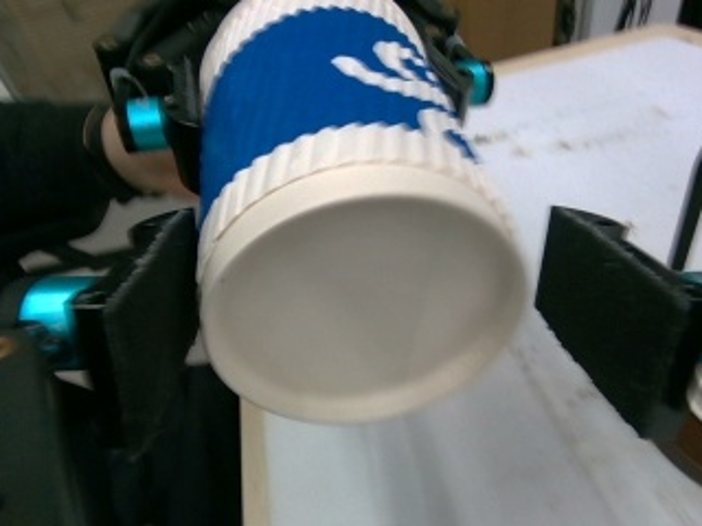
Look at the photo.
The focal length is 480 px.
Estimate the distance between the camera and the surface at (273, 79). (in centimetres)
Roughly 11.1 cm from the viewpoint.
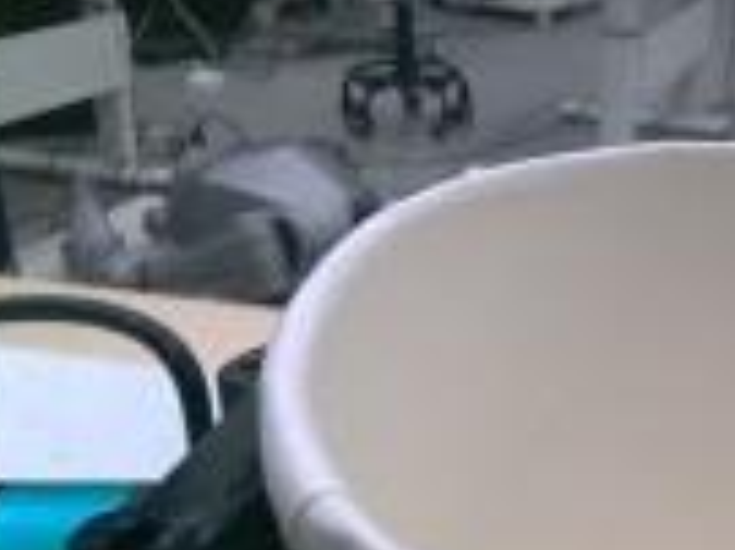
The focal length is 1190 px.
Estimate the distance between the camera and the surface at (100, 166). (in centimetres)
Roughly 282.1 cm from the viewpoint.
